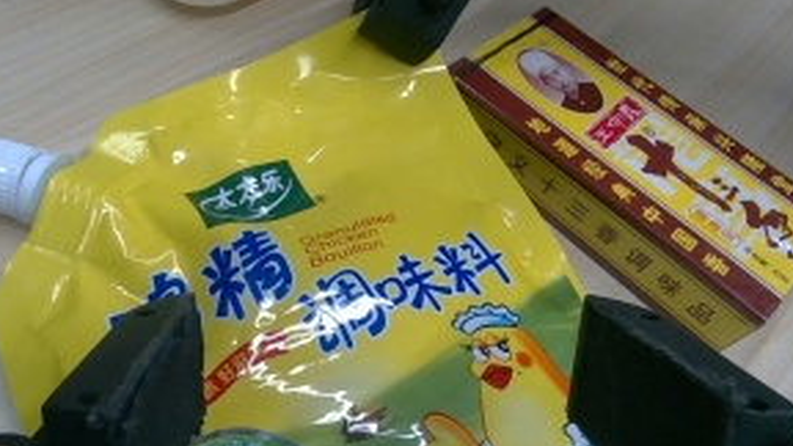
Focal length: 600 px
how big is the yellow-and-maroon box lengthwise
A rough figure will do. 118 mm
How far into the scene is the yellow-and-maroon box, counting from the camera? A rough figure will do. 174 mm
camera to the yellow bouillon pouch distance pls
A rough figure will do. 170 mm
